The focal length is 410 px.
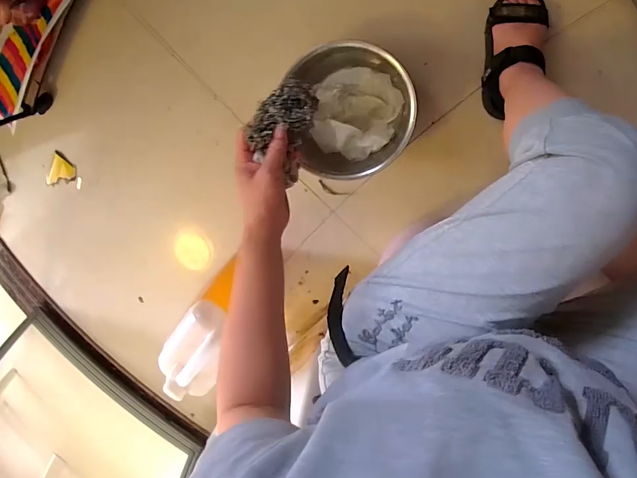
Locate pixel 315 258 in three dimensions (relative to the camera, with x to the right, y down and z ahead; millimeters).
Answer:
(-6, 39, 827)

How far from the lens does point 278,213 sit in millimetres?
424

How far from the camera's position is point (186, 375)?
0.621 metres

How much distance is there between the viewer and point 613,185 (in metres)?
0.244

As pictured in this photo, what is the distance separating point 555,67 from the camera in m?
0.595

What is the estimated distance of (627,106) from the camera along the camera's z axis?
56.9cm

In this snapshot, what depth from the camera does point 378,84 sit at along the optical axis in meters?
0.640

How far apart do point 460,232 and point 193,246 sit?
72.2 centimetres

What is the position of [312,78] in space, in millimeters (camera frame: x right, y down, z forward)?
(-26, -262, 638)

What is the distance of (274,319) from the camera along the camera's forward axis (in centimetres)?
40.3

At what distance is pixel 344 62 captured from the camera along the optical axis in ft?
2.124

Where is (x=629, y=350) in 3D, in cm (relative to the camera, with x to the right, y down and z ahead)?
(33.8, 11.7, 33.7)

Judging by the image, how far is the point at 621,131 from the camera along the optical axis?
25.6cm
